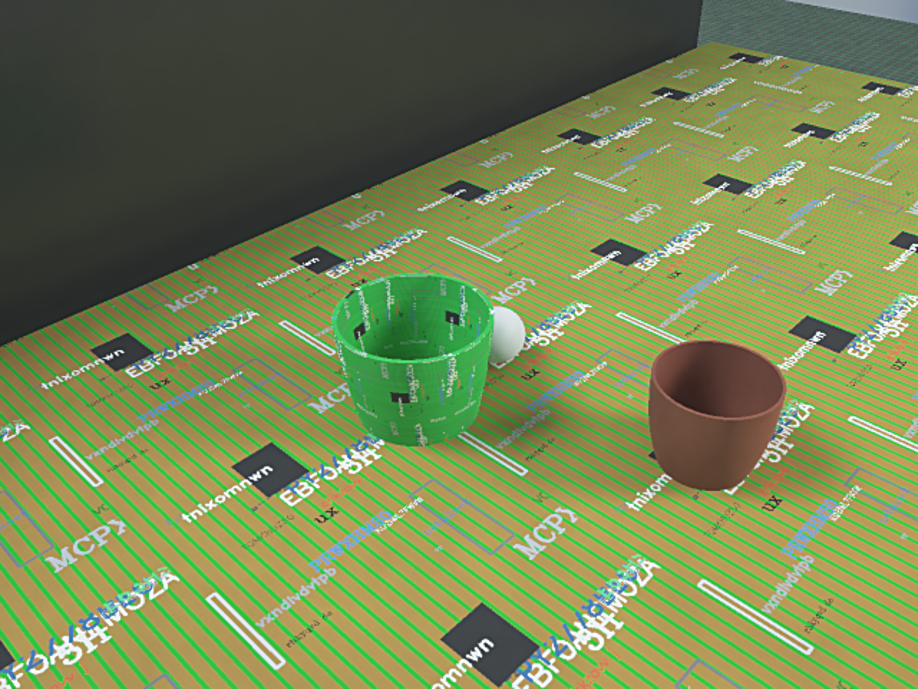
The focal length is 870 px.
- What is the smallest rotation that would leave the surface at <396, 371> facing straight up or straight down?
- ~87 degrees
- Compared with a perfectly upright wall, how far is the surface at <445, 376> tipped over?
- ~6 degrees
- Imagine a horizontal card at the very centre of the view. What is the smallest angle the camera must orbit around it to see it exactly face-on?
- ~55 degrees
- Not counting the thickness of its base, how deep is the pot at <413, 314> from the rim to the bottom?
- ~71 millimeters
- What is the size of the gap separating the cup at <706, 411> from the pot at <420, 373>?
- ~105 millimeters
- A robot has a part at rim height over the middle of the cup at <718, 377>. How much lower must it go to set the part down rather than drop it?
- ~60 millimeters
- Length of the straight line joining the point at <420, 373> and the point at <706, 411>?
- ~202 millimeters
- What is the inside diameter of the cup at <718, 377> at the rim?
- ~77 millimeters
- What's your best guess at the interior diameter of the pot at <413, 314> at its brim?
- ~103 millimeters
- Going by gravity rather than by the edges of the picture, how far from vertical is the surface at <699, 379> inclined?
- ~6 degrees
